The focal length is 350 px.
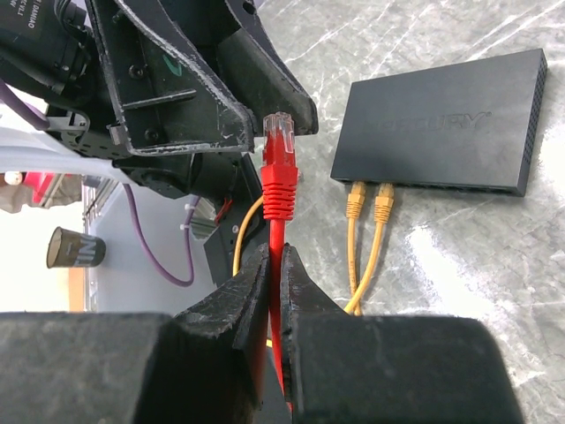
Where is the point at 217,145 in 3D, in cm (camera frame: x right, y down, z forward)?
(-2.9, -2.7, 14.4)

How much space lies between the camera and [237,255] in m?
0.429

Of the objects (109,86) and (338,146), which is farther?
(338,146)

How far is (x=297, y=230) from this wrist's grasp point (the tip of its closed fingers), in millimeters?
237

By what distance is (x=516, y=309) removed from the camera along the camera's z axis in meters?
0.232

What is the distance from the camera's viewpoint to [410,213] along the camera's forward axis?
0.299 metres

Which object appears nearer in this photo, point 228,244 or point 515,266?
point 515,266

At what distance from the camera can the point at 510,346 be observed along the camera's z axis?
22.9cm

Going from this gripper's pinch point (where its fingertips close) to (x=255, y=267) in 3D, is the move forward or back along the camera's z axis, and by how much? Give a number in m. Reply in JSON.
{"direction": "back", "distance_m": 0.035}

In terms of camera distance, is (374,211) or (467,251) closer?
(467,251)

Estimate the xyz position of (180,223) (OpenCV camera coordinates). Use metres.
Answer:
(-0.173, 0.021, 0.554)

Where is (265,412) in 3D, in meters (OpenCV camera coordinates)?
(-0.023, 0.201, 0.343)

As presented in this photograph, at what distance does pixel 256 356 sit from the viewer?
0.262 ft

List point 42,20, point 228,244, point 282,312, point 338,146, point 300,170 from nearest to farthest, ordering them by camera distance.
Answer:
point 282,312, point 42,20, point 338,146, point 300,170, point 228,244

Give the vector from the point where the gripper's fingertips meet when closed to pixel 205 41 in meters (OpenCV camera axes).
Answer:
(-0.038, -0.106, 0.032)

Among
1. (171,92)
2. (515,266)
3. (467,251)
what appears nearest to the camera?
(171,92)

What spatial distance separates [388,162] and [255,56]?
175 millimetres

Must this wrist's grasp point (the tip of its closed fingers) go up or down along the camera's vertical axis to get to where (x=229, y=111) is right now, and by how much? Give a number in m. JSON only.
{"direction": "up", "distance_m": 0.055}

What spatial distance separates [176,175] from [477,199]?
11.62 inches

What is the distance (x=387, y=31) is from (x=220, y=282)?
0.352 metres

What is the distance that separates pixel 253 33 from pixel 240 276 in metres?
0.117

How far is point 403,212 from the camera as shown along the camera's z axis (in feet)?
0.995

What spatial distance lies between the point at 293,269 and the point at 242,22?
0.400ft

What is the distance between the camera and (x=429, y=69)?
0.290 meters

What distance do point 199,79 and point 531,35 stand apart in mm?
269

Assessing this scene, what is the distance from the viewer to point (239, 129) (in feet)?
0.424

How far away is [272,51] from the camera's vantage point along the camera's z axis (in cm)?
15.8
